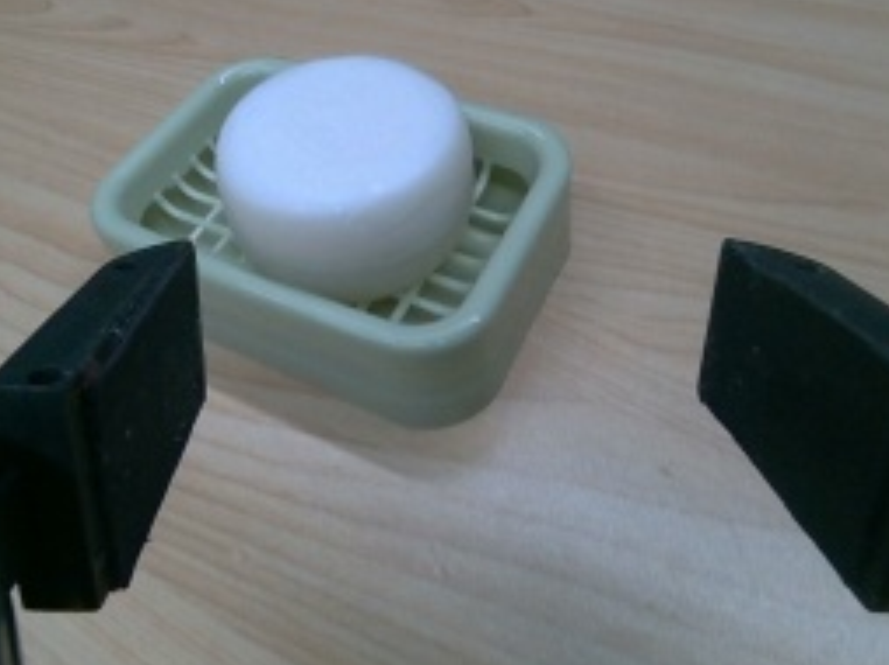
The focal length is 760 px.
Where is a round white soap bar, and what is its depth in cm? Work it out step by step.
Location: (344, 141)
Edge pixels: (218, 178), (470, 178)
Span in the image = 470 − 218 = 252 px
Actual span ≈ 6.1 cm
Distance = focal length × actual span / span in the image = 760 × 6.1 / 252 = 18.4 cm
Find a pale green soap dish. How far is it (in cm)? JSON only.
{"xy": [411, 355], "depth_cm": 17.0}
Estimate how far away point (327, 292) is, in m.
0.184
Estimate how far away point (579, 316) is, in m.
0.207
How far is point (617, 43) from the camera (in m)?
0.283
